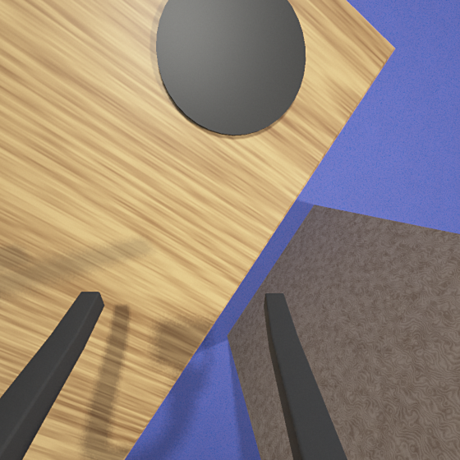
Q: Fingertips to the coaster at (x=231, y=62), what's the distance? Give it in mm.
A: about 142 millimeters
Q: lateral offset of the spot at (x=2, y=48) from the gripper fingers? Give it in mm.
A: left 102 millimeters
Q: I need the approach-axis distance from the fingertips to the spot at (x=2, y=48). Give it in mm.
A: about 92 millimeters
Q: How much do the fingers need to go left or right to get in line with the spot at (x=204, y=323)? Give it in mm.
A: right 3 millimeters
Q: Compared with the jaws, is the spot at (x=6, y=333) on the left or the right?
A: left
Q: How far forward until the jaws are level with the spot at (x=204, y=323)? Give it in mm.
A: about 37 millimeters
Q: How far must the end effector move forward until its tips are level with the spot at (x=6, y=333)? Give it in mm.
A: about 20 millimeters
